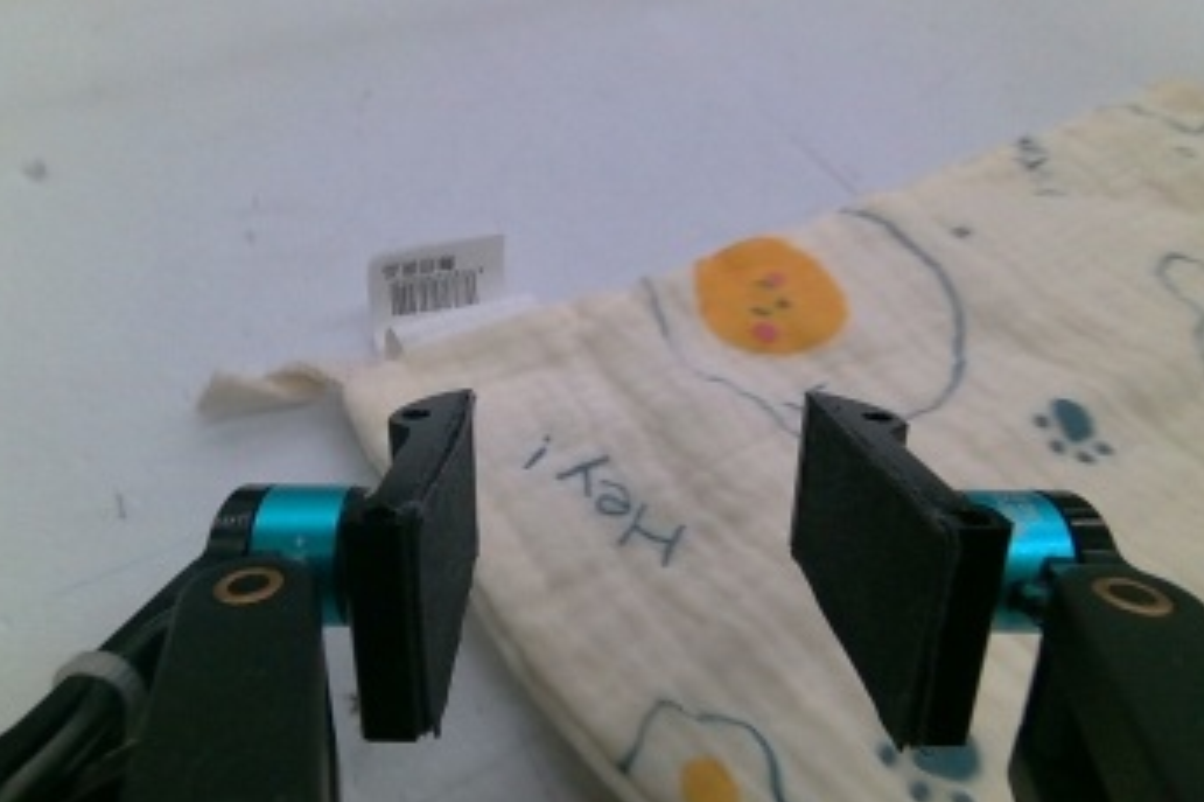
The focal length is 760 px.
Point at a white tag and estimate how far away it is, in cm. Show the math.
Location: (435, 278)
Opposite edges: (372, 304), (503, 282)
Apparent size = sqrt((503 - 372)**2 + (304 - 282)**2) = 133 px
True size ~ 3.0 cm
Distance = focal length * true size / apparent size = 760 * 3.0 / 133 = 17.1 cm
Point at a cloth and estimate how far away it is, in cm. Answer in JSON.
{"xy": [1051, 302], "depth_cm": 18.9}
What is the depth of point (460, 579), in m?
0.090
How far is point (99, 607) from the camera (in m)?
0.126
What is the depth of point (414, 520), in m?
0.072
